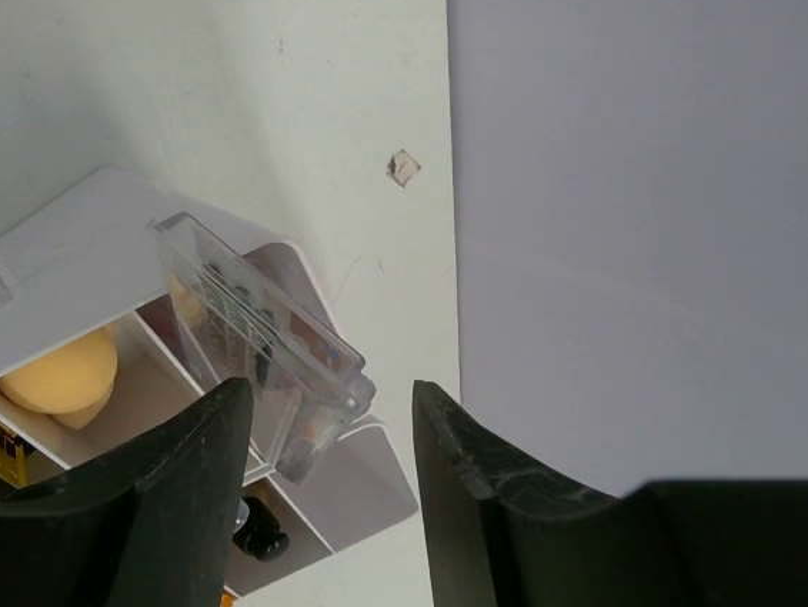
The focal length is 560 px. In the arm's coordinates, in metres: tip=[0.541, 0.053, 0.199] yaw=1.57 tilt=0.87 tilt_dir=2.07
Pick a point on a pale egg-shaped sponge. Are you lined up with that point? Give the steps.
Pale egg-shaped sponge: at (64, 380)
Going straight down, the gripper lands at: (72, 237)
Gap right in the picture ≈ -0.038 m
Gap up in the picture ≈ -0.024 m
Picture right, in the arm's axes = (cos(yaw), sin(yaw)) = (cos(1.57), sin(1.57)) = (0.001, 1.000)
Picture up, in the arm's axes = (-sin(yaw), cos(yaw)) = (-1.000, 0.001)
Move = gap right × picture right + gap up × picture up = -0.038 × (0.001, 1.000) + (-0.024) × (-1.000, 0.001) = (0.024, -0.038) m
New position = tip + move = (0.541, 0.053) + (0.024, -0.038) = (0.565, 0.015) m
Distance to move = √(0.024² + (-0.038)²) = 0.045 m
Lined up (within 0.02 m)? 0.045 ≥ 0.02, so no
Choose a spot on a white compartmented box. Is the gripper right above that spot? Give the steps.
White compartmented box: at (77, 269)
Going straight down, the gripper lands at: (72, 237)
Gap right in the picture ≈ -0.023 m
Gap up in the picture ≈ 0.013 m, after correcting for the viewing angle (in raw pixels, the point is below the landing spot)
Picture right, in the arm's axes = (cos(yaw), sin(yaw)) = (cos(1.57), sin(1.57)) = (0.001, 1.000)
Picture up, in the arm's axes = (-sin(yaw), cos(yaw)) = (-1.000, 0.001)
Move = gap right × picture right + gap up × picture up = -0.023 × (0.001, 1.000) + 0.013 × (-1.000, 0.001) = (-0.013, -0.023) m
New position = tip + move = (0.541, 0.053) + (-0.013, -0.023) = (0.528, 0.030) m
Distance to move = √((-0.013)² + (-0.023)²) = 0.026 m
Lined up (within 0.02 m)? 0.026 ≥ 0.02, so no
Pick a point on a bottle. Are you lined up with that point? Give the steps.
Bottle: at (261, 537)
Going straight down, the gripper lands at: (72, 237)
Gap right in the picture ≈ 0.022 m
Gap up in the picture ≈ -0.138 m
Picture right, in the arm's axes = (cos(yaw), sin(yaw)) = (cos(1.57), sin(1.57)) = (0.001, 1.000)
Picture up, in the arm's axes = (-sin(yaw), cos(yaw)) = (-1.000, 0.001)
Move = gap right × picture right + gap up × picture up = 0.022 × (0.001, 1.000) + (-0.138) × (-1.000, 0.001) = (0.138, 0.022) m
New position = tip + move = (0.541, 0.053) + (0.138, 0.022) = (0.679, 0.075) m
Distance to move = √(0.138² + 0.022²) = 0.140 m
Lined up (within 0.02 m)? 0.140 ≥ 0.02, so no
